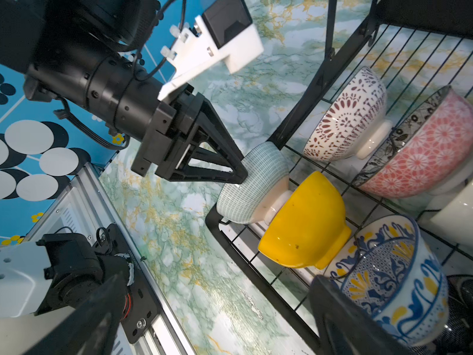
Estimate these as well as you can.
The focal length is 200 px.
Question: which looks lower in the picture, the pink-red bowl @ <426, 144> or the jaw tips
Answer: The jaw tips.

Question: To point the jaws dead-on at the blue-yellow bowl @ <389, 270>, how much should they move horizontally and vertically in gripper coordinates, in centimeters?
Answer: 18.1 centimeters right, 8.6 centimeters down.

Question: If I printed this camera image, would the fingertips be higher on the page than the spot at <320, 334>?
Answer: Yes.

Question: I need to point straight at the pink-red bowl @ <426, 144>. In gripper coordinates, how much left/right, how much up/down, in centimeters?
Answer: 17.9 centimeters right, 3.4 centimeters up.

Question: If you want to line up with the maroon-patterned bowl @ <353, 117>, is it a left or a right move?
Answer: Right.

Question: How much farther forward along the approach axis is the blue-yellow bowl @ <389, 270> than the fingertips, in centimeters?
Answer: 7.9 centimeters.

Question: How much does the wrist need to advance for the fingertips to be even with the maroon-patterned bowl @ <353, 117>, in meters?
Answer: 0.143 meters.

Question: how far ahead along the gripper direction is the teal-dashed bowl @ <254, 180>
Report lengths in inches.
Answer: 5.2 inches.

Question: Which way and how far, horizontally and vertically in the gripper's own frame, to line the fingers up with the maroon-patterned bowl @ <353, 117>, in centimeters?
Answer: 14.2 centimeters right, 4.5 centimeters up.

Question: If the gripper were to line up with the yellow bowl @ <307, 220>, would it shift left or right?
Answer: Right.

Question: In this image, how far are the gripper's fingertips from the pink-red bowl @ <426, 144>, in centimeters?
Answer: 20.7 centimeters.

